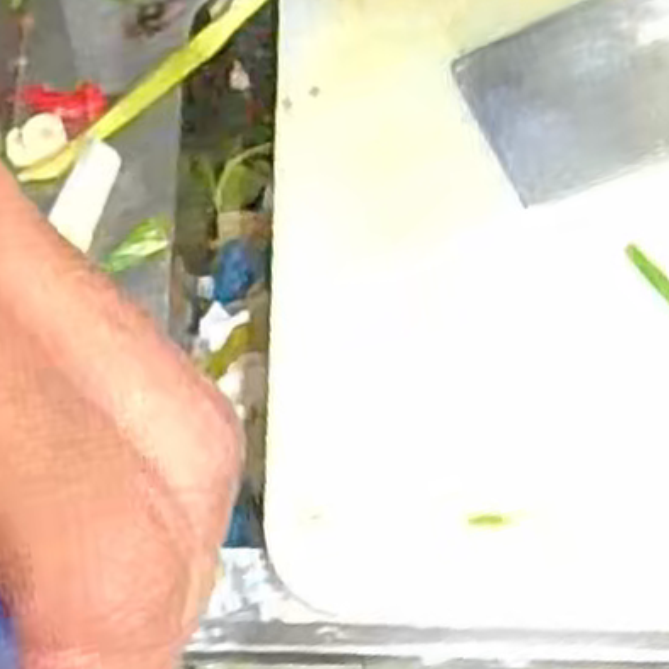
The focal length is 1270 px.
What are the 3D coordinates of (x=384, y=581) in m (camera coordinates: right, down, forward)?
(0.022, 0.110, 0.555)

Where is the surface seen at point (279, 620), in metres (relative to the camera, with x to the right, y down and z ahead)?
(-0.025, 0.127, 0.555)

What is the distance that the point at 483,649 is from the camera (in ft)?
1.801

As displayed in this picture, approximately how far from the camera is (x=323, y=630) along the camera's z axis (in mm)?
549

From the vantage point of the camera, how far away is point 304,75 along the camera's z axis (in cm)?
62.0

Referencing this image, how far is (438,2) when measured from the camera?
2.110 ft

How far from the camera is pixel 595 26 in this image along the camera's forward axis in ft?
2.092

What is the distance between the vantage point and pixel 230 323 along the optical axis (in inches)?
27.88

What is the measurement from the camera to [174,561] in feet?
0.455

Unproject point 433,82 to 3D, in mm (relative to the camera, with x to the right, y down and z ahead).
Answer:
(48, -121, 623)

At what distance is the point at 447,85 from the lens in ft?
2.048

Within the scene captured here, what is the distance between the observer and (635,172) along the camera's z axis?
613mm

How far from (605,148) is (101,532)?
1.700 feet
